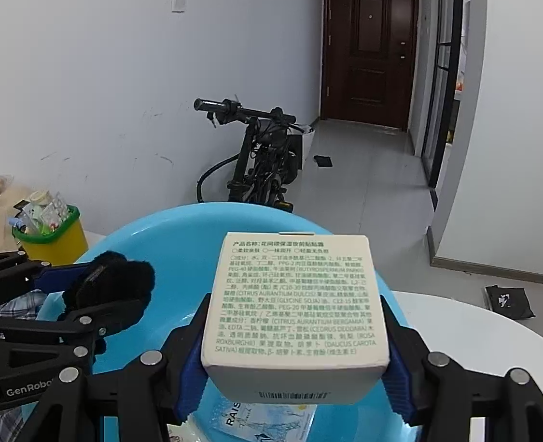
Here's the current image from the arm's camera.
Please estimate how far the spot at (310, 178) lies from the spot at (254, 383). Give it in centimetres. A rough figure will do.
approx 235 centimetres
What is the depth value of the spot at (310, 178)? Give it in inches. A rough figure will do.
It's roughly 94 inches from the lens.
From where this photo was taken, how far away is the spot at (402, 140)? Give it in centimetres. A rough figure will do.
321 centimetres.
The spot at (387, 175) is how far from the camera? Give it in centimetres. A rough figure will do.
Looks like 242 centimetres.
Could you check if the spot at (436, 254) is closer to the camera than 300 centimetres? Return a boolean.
true
